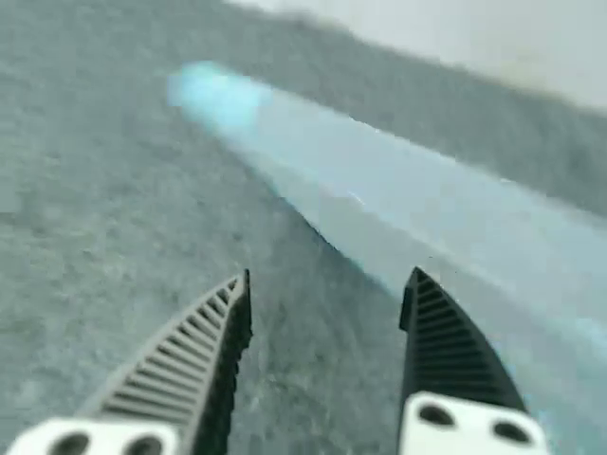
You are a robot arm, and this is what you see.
Report the depth value at the surface at (459,133). (in cm) Just the number.
=> 39.4
nearer the camera? the surface at (78,361) or the surface at (428,119)
=> surface at (78,361)
Distance of the surface at (328,414) relative to the surface at (283,291)? (in cm) Just the number.
=> 7.4
Depth reading at the surface at (283,291)? (in cm) Just the number.
=> 26.4
Tell me how far into the scene the surface at (131,305) sits, measured from the camera. (in cm) Just the number.
=> 23.6
